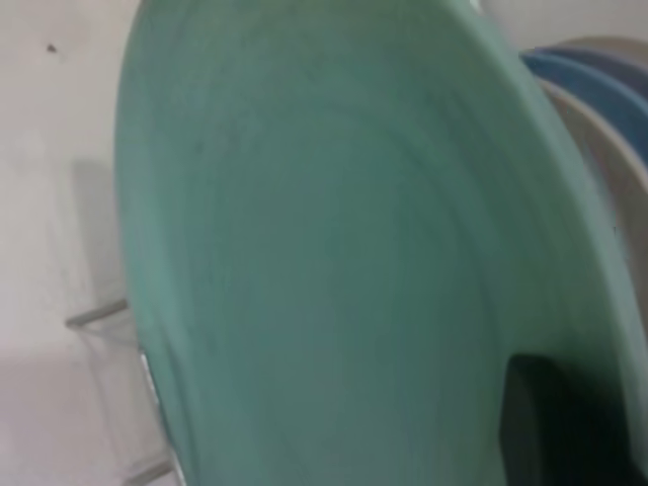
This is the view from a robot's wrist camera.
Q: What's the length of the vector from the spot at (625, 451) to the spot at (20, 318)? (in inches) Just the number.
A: 11.0
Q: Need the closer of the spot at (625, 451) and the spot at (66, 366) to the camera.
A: spot at (625, 451)
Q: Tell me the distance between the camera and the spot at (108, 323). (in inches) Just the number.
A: 12.7
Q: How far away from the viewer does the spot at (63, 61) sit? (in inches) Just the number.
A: 13.1
